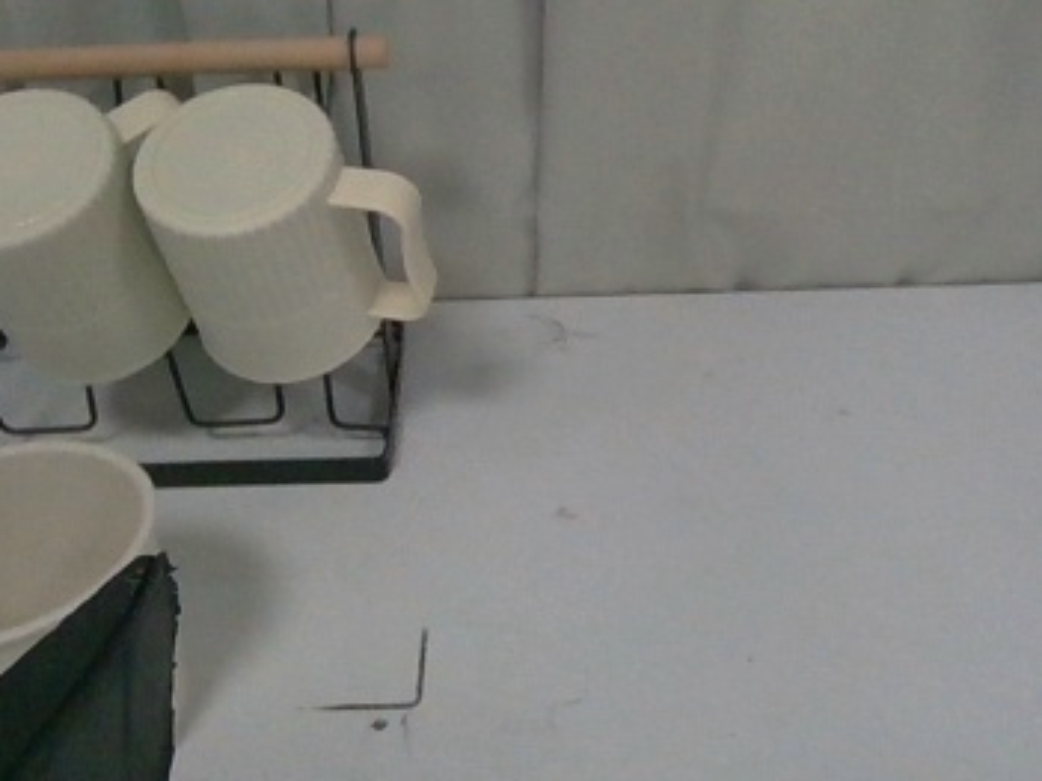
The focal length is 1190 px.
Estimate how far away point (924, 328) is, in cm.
60.9
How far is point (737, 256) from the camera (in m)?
0.626
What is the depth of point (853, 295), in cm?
63.9
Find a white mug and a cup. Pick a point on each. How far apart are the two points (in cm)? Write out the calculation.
White mug: pixel (253, 200), depth ~ 41.6 cm
Cup: pixel (22, 185), depth ~ 41.8 cm
Gap in the image plane ~ 8.3 cm
Depth gap = 41.8 - 41.6 = 0.2 cm
Distance = sqrt(gap in the image plane**2 + depth gap**2) = sqrt(8.3**2 + 0.2**2) = 8.3 cm
